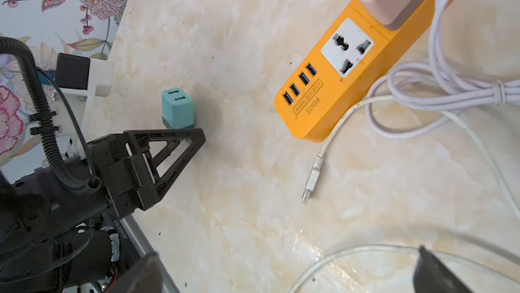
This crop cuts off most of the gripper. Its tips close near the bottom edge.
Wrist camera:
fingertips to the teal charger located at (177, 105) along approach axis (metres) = 0.24
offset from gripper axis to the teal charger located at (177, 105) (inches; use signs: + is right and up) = (-5, -3)
